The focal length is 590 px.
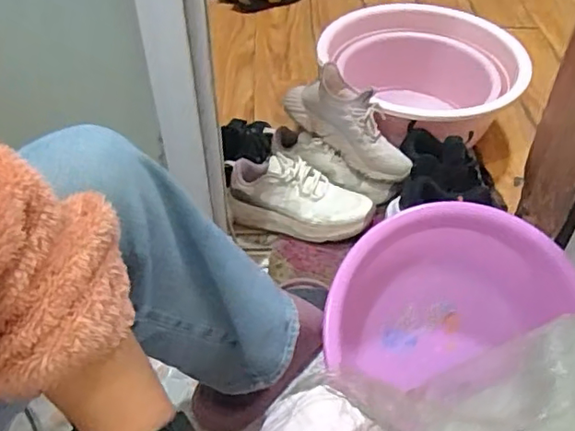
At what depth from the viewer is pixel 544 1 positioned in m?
1.555

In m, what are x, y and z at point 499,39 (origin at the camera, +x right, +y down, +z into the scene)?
(0.411, -0.342, 1.143)

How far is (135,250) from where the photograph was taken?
479 millimetres

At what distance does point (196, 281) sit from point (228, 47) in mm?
1011

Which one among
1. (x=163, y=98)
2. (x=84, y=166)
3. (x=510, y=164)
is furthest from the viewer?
(x=510, y=164)

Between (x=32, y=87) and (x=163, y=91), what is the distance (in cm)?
14.7

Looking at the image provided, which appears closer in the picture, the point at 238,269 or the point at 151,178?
the point at 151,178

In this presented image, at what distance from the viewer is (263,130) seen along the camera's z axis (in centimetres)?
107.5

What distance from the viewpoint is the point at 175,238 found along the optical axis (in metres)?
0.528

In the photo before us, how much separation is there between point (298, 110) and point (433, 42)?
0.397 metres

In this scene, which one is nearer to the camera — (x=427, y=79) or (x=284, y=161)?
(x=284, y=161)

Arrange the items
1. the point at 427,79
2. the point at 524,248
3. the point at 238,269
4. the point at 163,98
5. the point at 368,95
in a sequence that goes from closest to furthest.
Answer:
the point at 238,269 < the point at 163,98 < the point at 524,248 < the point at 368,95 < the point at 427,79

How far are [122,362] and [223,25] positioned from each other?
136.2 centimetres

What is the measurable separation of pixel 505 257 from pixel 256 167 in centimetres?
43.3

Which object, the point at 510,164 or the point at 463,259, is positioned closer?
the point at 463,259

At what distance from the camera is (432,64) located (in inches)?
48.43

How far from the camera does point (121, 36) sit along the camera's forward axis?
648 millimetres

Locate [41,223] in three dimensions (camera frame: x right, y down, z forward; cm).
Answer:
(-14.2, 0.5, 34.2)

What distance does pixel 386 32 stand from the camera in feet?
4.025

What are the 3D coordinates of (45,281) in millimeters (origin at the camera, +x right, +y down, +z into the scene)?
(-141, 38, 344)

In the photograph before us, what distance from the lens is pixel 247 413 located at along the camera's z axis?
30.54 inches

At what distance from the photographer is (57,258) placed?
35.1cm

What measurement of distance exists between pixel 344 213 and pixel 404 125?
200 mm
